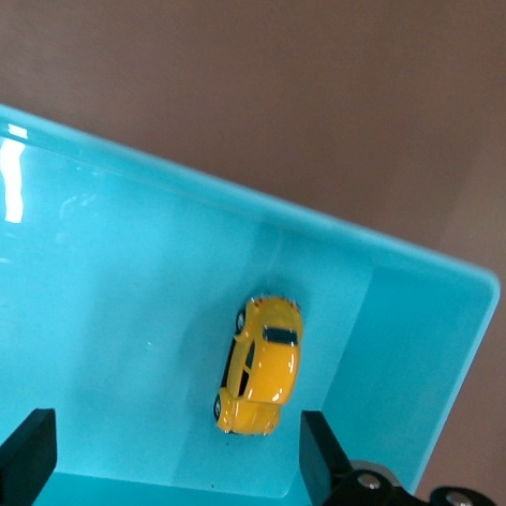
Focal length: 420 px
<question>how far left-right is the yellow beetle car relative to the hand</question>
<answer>Right 0.046 meters.</answer>
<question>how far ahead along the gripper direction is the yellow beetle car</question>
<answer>Approx. 0.108 meters.</answer>
